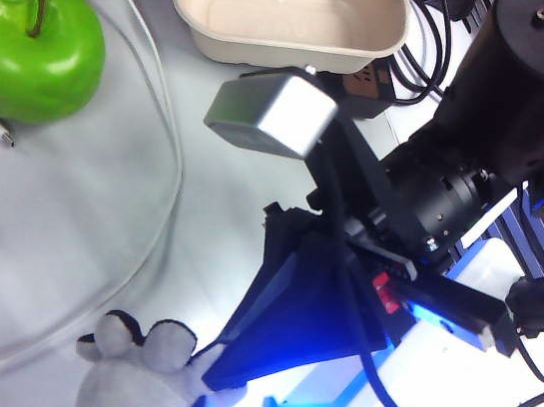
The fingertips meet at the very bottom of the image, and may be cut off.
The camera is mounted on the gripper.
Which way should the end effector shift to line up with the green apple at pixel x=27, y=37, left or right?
Left

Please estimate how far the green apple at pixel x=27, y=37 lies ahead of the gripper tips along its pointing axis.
7.4 in

